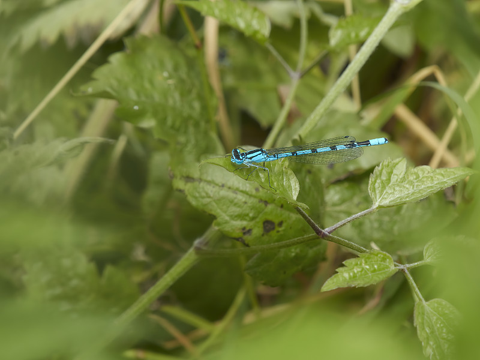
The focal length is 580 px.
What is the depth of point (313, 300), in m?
0.146
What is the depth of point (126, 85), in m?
0.125
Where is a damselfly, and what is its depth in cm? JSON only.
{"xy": [307, 153], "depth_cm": 12.6}
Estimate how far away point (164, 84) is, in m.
0.128
